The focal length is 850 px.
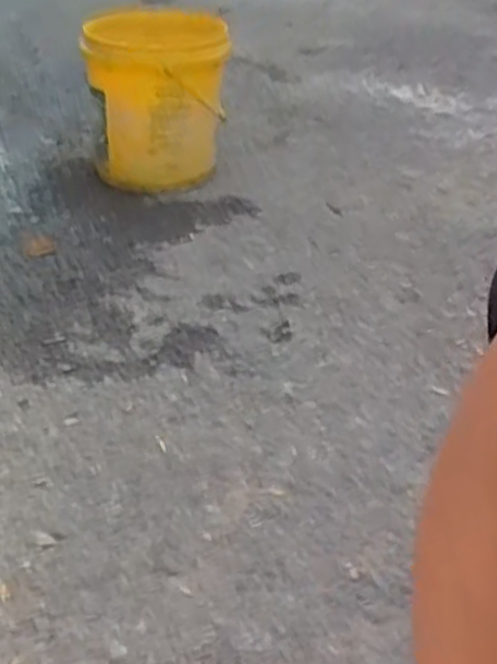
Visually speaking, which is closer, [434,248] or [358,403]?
[358,403]

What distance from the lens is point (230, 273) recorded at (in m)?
1.239

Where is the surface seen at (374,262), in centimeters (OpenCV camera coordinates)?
(19.3, -10.7, 133.9)

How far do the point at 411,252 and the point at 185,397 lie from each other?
1.698ft

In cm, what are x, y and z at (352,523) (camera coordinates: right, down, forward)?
(10.0, 18.6, 82.6)

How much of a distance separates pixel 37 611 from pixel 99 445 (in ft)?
0.763

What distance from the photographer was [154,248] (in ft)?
4.382

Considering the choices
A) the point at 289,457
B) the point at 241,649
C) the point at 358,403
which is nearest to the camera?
the point at 241,649

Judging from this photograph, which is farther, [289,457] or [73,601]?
[289,457]

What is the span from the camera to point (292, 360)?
107.6 centimetres

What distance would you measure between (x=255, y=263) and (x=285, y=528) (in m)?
0.536

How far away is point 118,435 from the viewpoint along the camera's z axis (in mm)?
926

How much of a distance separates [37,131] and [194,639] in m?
1.336

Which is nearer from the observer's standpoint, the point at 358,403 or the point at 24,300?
the point at 358,403

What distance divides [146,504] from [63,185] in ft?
2.888

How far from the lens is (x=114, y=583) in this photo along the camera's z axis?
0.741 metres

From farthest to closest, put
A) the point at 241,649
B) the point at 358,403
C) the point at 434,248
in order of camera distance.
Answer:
the point at 434,248, the point at 358,403, the point at 241,649

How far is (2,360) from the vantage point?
3.441 feet

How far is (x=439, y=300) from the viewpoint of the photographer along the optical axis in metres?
1.245

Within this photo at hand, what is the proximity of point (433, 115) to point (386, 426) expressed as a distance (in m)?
1.109

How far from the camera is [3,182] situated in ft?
5.039

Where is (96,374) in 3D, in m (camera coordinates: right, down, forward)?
(-0.186, 0.052, 1.025)

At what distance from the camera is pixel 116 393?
998mm
